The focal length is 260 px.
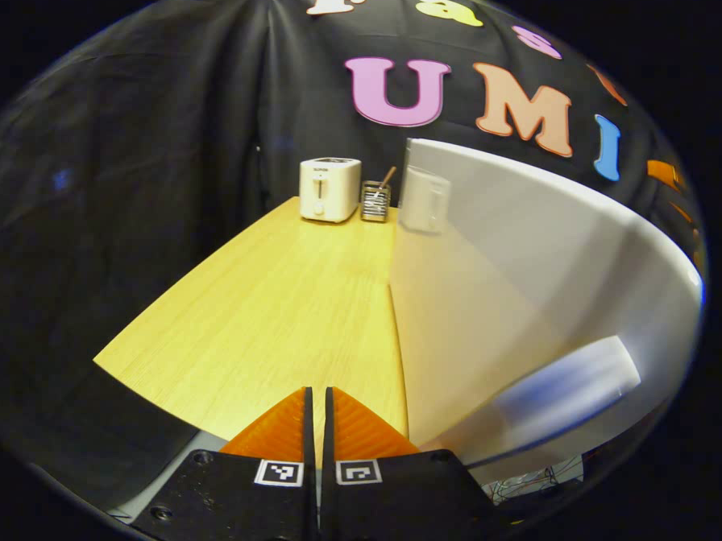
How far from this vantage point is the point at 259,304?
0.318 metres

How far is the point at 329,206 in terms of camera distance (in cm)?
56.6

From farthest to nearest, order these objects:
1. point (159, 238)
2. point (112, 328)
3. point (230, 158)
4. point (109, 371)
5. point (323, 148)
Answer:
point (323, 148)
point (230, 158)
point (159, 238)
point (112, 328)
point (109, 371)

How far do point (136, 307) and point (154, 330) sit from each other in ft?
0.906

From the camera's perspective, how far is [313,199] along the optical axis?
0.563 m

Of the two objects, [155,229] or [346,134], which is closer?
[155,229]

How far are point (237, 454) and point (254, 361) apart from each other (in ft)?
0.629

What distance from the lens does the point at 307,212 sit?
58.4 centimetres

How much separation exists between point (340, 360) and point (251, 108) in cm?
83.6

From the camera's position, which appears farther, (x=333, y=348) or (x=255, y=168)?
(x=255, y=168)

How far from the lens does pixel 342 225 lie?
59.7cm

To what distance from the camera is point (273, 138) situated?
27.64 inches

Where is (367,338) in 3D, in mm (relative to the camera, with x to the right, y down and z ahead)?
(10, 91, 295)

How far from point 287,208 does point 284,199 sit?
0.174m

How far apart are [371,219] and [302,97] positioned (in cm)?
52.8

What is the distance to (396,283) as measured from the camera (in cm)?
34.3

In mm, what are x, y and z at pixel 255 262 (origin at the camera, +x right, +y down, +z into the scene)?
(-177, -18, 411)

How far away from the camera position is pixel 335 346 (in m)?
0.275

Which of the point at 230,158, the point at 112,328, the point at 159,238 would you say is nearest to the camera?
the point at 112,328

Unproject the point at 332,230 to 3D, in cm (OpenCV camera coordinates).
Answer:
(-6.2, -10.1, 56.2)

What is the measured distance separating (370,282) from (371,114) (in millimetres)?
622

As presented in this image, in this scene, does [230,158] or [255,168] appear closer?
[230,158]

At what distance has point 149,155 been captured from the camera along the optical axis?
354mm
